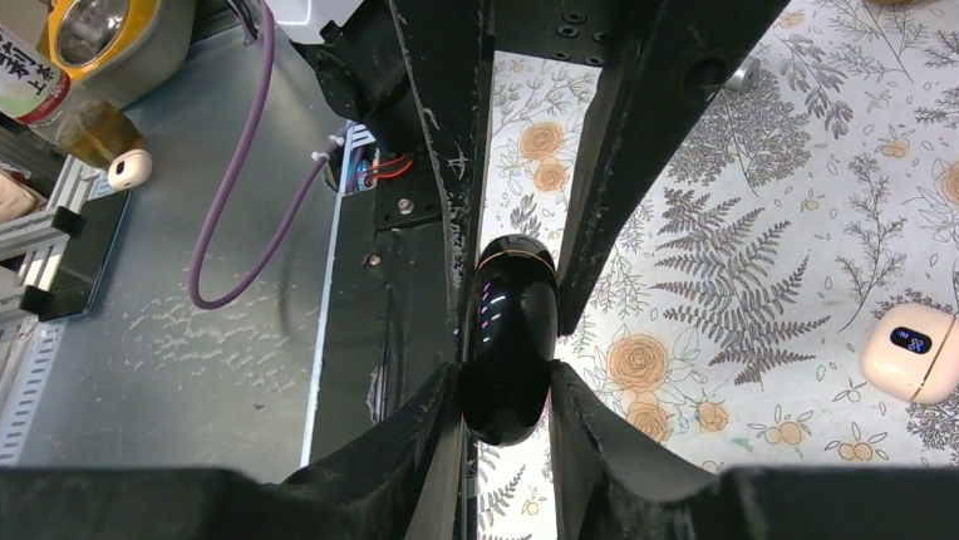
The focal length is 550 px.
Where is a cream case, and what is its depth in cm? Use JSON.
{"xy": [923, 342], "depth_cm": 28.9}
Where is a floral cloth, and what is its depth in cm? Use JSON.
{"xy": [837, 206], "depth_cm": 35.9}
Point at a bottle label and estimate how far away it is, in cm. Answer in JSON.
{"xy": [16, 81], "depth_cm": 54.5}
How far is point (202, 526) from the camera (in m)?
0.031
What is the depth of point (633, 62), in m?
0.104
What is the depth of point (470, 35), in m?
0.099
